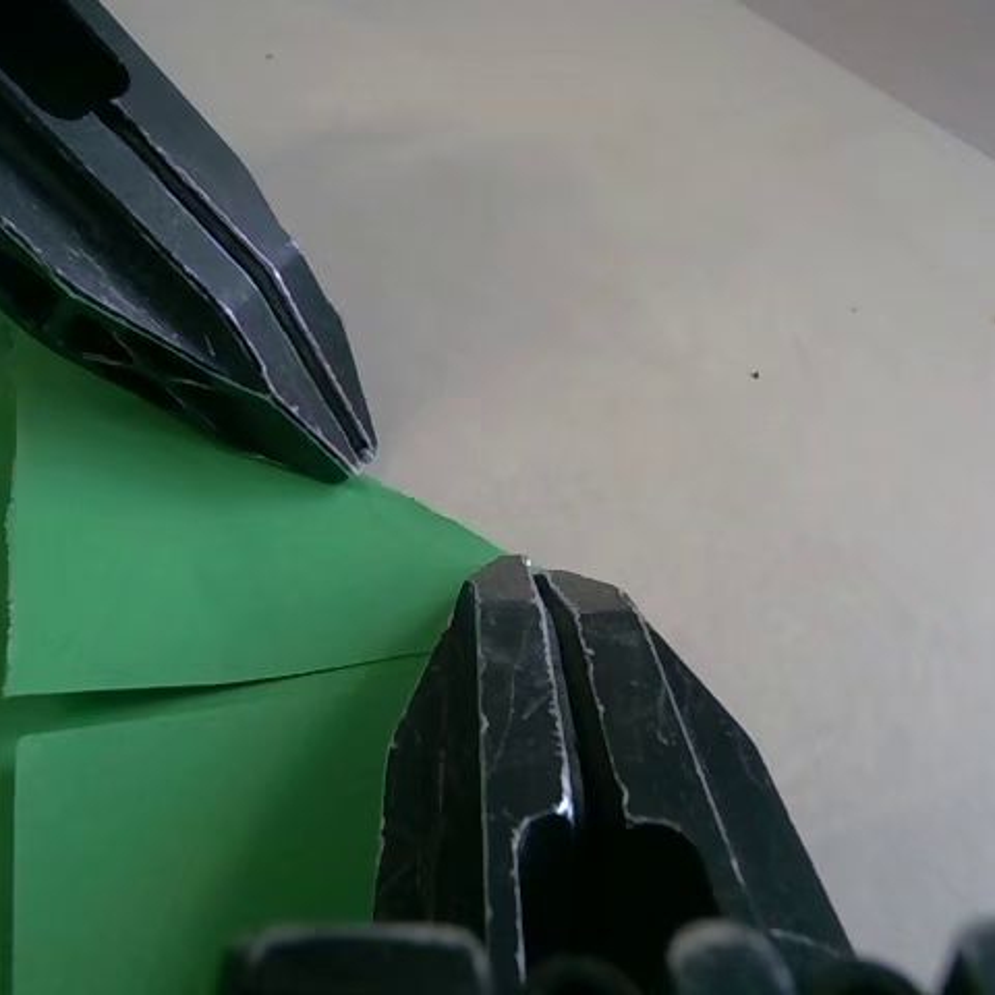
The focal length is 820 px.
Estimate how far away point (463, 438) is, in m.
0.122
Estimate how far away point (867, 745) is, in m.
0.096
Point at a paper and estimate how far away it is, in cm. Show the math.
Position in the image: (179, 560)
Edges: (11, 516), (461, 527)
Size in pixels = sqrt((461 - 11)**2 + (527 - 516)**2) = 450 px
Actual size ~ 5.8 cm
Distance from the camera = focal length * actual size / size in pixels = 820 * 5.8 / 450 = 10.6 cm
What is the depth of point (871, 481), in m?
0.124
